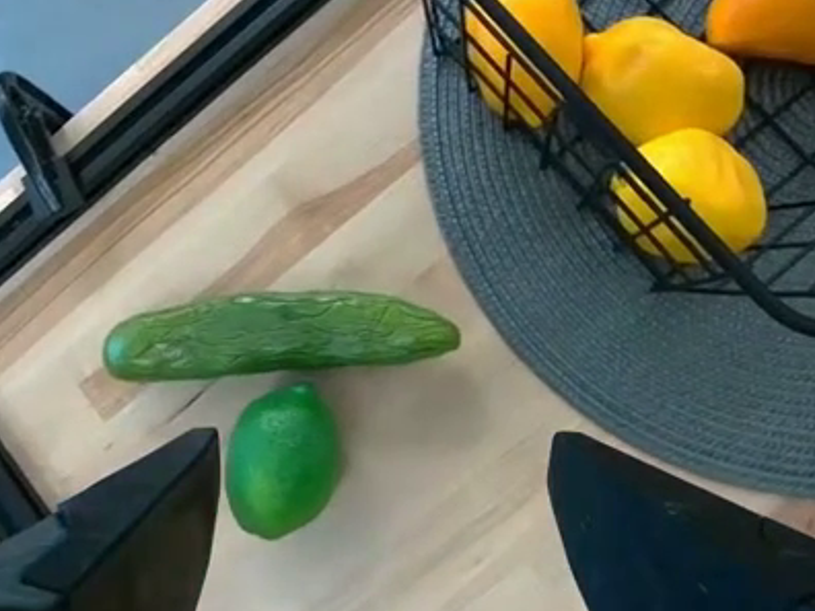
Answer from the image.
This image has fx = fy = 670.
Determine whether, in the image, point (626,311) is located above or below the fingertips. above
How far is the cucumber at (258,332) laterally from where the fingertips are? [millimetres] left: 46 mm
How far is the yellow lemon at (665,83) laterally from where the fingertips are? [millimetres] right: 123 mm
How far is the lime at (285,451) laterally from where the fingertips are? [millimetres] left: 33 mm
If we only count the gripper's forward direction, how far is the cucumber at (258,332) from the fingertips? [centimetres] around 18.3 cm
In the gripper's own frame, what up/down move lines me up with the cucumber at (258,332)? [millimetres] down: 39 mm
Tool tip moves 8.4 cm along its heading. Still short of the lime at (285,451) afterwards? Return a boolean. true
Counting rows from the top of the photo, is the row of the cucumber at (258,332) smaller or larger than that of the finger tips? smaller
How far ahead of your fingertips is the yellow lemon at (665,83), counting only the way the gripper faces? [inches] around 7.6 in
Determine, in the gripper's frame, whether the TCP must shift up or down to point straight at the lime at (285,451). down
